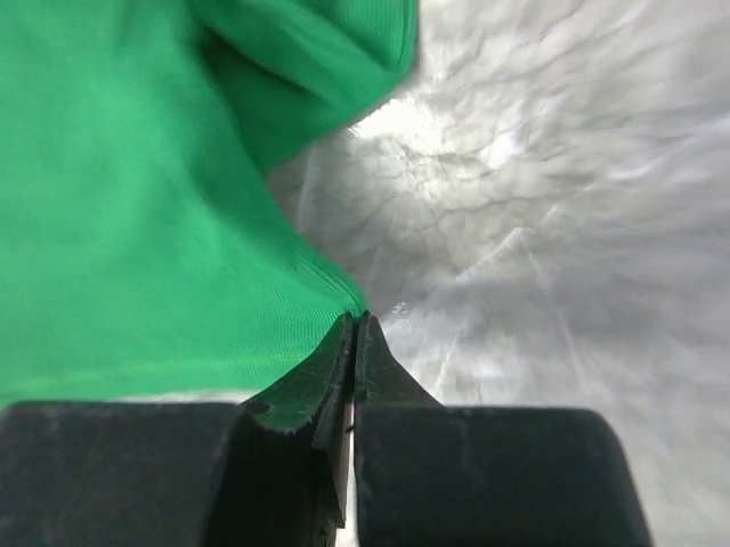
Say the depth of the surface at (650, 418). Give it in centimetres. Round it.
17 cm
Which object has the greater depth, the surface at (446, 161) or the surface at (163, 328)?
the surface at (163, 328)
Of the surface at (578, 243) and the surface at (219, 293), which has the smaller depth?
the surface at (578, 243)
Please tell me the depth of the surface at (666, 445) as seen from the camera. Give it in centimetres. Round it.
17 cm
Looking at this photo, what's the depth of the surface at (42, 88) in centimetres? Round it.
18 cm
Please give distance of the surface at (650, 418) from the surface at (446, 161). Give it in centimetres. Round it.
13 cm
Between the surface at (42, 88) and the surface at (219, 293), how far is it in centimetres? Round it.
11 cm
